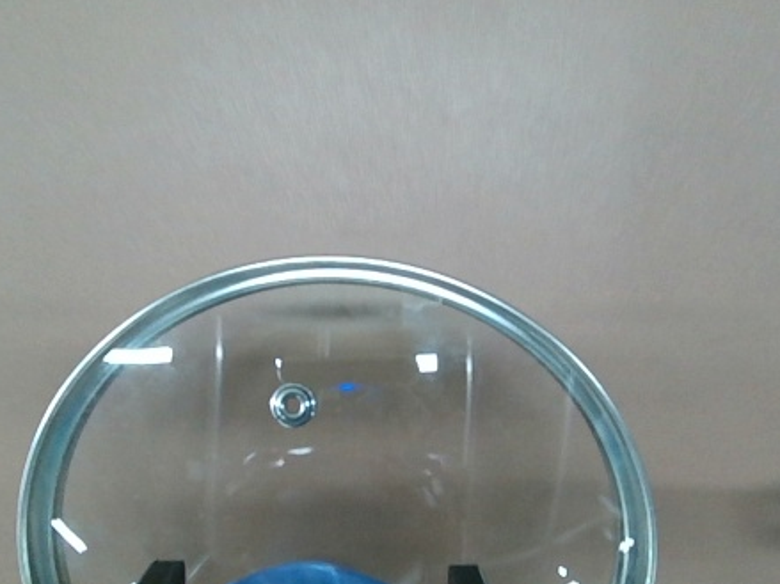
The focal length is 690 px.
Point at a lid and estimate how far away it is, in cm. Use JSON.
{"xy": [366, 416], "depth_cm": 24.6}
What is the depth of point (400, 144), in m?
0.254
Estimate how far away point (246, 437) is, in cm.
24.6
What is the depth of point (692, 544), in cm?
27.5
